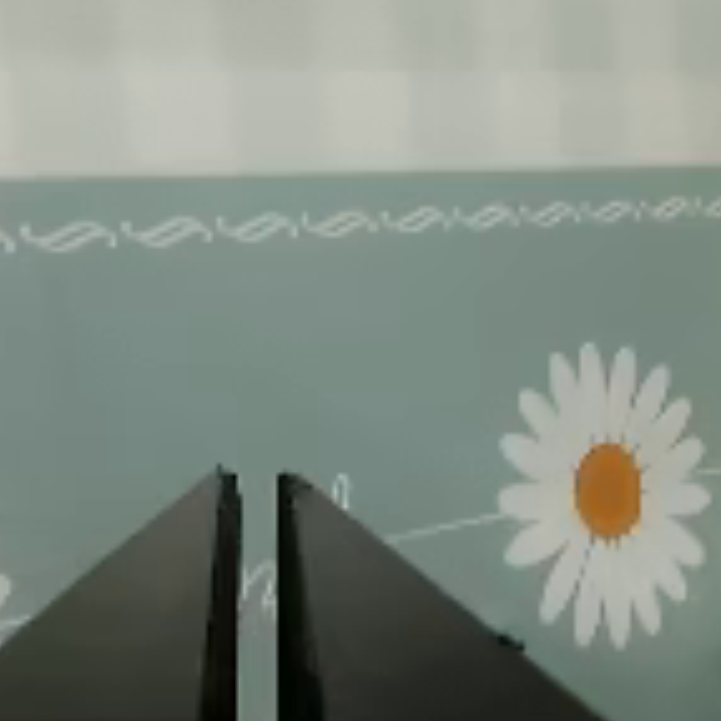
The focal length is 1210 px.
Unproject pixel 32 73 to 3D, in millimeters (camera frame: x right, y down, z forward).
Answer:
(-104, -91, 376)

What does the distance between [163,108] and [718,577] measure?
0.31 meters

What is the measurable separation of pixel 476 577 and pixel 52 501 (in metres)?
0.17

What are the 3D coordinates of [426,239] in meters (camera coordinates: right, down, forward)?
(0.025, -0.046, 0.461)

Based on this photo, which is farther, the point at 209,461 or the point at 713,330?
the point at 713,330

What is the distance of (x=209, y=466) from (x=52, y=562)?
61 millimetres

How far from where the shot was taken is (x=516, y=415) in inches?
18.86

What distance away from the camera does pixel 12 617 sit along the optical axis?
14.15 inches

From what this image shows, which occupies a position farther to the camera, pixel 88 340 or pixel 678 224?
pixel 678 224

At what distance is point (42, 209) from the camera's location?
0.38 metres

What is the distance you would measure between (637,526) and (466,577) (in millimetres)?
93

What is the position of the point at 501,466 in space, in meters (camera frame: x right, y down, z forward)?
(0.054, 0.041, 0.473)

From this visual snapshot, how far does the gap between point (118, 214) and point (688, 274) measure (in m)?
0.27

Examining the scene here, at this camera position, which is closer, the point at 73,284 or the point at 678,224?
the point at 73,284

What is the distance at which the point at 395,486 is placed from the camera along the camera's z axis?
17.47 inches

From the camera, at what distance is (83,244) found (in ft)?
1.25

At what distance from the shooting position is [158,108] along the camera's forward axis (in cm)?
40.0

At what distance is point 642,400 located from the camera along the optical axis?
51.9 centimetres

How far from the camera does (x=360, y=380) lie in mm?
438

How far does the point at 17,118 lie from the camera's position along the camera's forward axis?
37.2 cm

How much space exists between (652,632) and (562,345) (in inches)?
4.96
